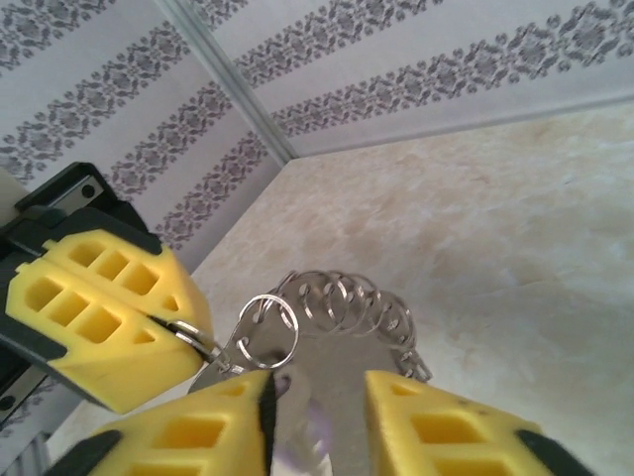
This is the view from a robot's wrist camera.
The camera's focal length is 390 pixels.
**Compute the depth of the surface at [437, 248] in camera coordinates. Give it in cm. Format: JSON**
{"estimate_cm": 43.8}

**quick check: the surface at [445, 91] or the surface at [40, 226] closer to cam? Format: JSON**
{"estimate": "surface at [40, 226]"}

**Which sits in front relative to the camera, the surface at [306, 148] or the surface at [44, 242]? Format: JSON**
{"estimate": "surface at [44, 242]"}

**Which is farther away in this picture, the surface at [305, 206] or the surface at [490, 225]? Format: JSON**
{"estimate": "surface at [305, 206]"}

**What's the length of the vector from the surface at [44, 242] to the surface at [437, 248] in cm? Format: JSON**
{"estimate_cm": 38.1}

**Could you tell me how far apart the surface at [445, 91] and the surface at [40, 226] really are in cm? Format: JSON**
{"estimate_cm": 58.3}

